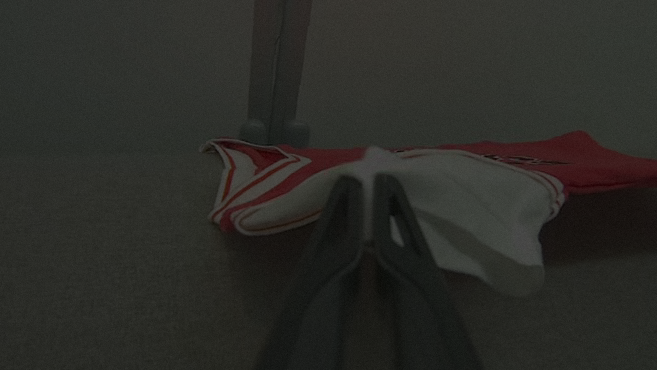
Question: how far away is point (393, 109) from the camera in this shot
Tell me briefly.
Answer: 746 millimeters from the camera.

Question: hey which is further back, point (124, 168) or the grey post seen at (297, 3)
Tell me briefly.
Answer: Probably the grey post seen at (297, 3).

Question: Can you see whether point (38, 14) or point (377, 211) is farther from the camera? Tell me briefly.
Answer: That's point (38, 14).

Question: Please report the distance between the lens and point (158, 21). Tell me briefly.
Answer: 559 millimeters.

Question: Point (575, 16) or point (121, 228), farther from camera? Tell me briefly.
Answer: Farther: point (575, 16)

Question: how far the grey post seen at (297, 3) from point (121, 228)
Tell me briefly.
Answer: Roughly 436 millimeters in a straight line.

